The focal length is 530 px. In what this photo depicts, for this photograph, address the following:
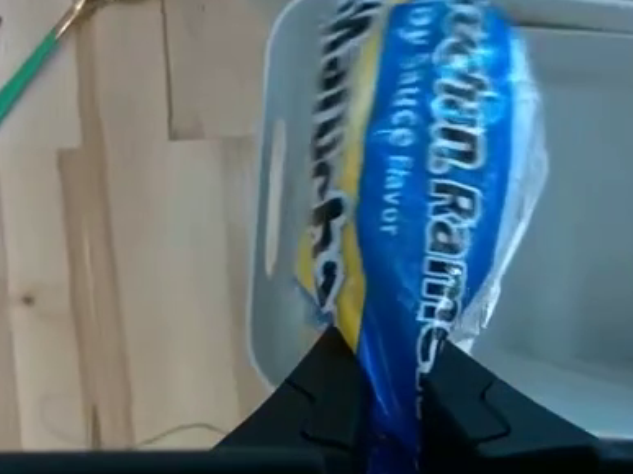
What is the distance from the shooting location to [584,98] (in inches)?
9.55

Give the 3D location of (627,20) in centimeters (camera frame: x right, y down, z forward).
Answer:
(10.1, -7.0, 17.0)

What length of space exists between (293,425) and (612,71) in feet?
0.80

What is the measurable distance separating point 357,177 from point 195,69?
20.2 cm

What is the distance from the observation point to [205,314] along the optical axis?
0.26 meters

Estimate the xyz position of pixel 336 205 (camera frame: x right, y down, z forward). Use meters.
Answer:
(0.003, -0.005, 0.082)

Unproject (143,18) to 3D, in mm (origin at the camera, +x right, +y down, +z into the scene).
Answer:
(-83, -105, 261)

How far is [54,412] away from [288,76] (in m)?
0.21

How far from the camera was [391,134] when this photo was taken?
0.08 m

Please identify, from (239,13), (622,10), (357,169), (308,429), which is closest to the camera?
(308,429)

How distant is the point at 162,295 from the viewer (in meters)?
0.26

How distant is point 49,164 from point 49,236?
3.5 centimetres

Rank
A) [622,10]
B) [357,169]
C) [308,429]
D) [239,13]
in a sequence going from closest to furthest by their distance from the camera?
[308,429] → [357,169] → [622,10] → [239,13]

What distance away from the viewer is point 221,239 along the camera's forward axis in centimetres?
26.0

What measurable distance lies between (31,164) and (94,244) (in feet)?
0.17

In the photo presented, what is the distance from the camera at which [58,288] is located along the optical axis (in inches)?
10.53

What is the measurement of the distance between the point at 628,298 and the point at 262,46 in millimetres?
209

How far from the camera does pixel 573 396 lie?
0.801 ft

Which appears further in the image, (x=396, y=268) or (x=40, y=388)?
(x=40, y=388)

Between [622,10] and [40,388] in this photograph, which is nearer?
[622,10]

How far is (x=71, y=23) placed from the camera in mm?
264

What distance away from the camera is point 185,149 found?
0.855 ft
